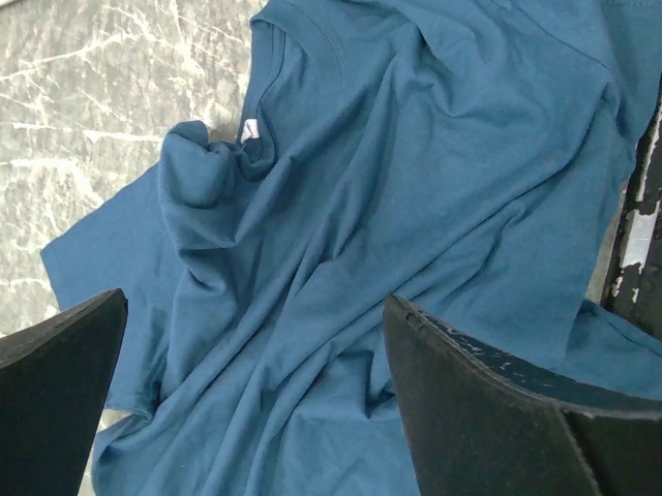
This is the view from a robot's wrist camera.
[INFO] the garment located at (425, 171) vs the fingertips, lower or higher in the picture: higher
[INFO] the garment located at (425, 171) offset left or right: right: 103 mm
